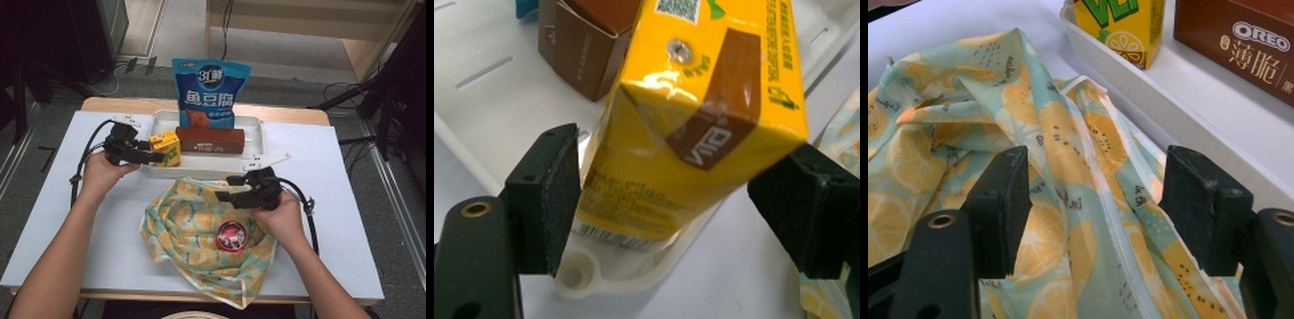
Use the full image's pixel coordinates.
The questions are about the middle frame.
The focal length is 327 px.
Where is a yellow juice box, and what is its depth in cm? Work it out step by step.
Location: (690, 105)
Edge pixels: (618, 79), (807, 137)
Apparent span = sqrt((807 - 618)^2 + (137 - 79)^2) = 198 px
Real span ≈ 3.7 cm
Depth = focal length * real span / apparent span = 327 * 3.7 / 198 = 6.1 cm
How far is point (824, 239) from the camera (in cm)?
7.2
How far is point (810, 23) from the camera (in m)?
0.276
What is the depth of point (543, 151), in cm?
8.3
